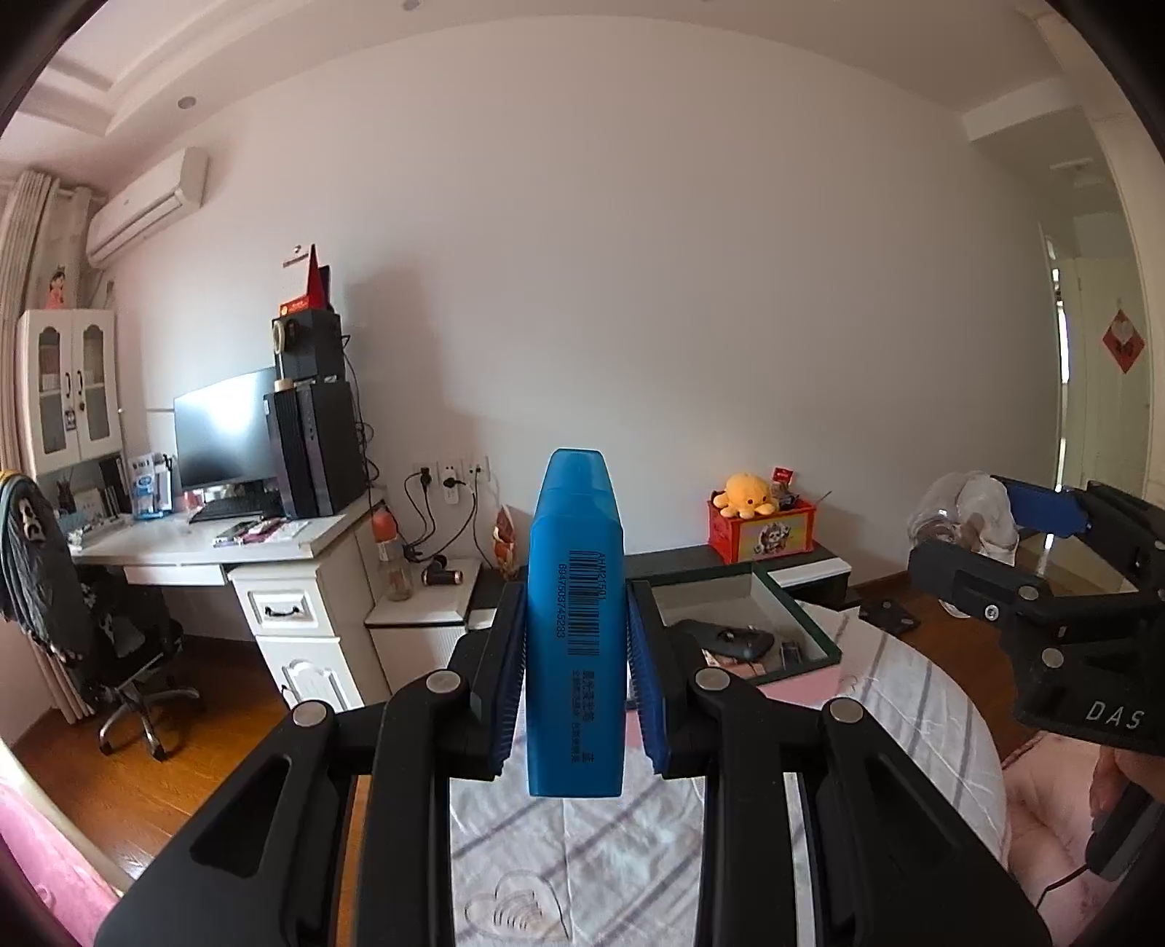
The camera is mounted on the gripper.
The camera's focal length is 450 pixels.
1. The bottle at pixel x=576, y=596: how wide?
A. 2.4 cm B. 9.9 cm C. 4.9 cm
A
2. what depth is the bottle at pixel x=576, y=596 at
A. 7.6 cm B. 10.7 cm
B
